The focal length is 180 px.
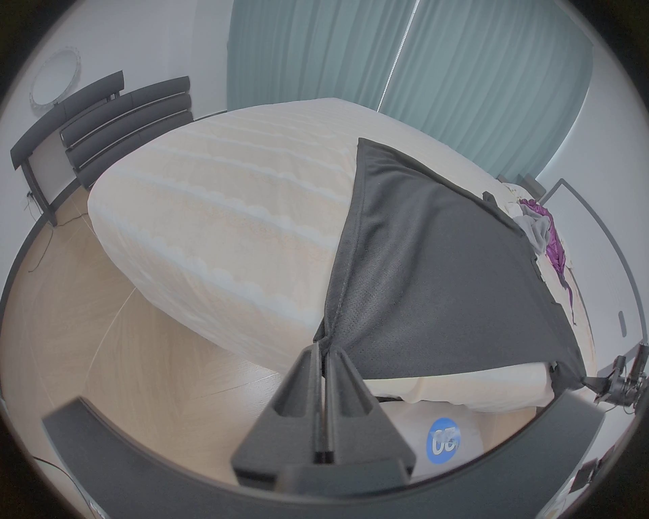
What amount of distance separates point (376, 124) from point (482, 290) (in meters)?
0.76

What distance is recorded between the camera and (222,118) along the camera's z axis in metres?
0.33

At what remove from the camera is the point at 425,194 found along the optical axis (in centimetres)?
26.6

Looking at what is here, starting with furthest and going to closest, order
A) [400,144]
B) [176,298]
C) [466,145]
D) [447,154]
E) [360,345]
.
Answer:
[466,145] > [447,154] > [400,144] > [176,298] > [360,345]

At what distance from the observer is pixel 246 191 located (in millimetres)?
186

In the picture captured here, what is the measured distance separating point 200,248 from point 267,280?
0.237 ft

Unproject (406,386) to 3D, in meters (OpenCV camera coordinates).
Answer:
(0.079, 0.122, 0.137)

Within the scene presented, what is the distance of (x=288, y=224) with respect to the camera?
0.17m

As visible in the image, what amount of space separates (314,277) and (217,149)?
0.893 feet

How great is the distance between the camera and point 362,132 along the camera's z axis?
1.471 feet

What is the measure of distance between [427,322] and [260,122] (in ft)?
1.65

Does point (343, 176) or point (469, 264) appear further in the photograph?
point (343, 176)

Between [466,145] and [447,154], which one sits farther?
[466,145]

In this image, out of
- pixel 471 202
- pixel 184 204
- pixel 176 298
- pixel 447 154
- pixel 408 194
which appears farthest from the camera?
pixel 447 154

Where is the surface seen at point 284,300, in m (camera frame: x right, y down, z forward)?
(-0.032, 0.033, 0.138)

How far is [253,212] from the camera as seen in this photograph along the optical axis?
0.17 meters

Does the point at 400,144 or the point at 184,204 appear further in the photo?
the point at 400,144

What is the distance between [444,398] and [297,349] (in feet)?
0.60

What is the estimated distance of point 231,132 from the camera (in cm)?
28.2

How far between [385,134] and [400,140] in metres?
0.06

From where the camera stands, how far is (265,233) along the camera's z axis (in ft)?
0.53

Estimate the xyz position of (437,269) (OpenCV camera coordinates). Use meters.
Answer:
(0.129, 0.011, 0.179)

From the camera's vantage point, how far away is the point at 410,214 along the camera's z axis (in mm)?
217
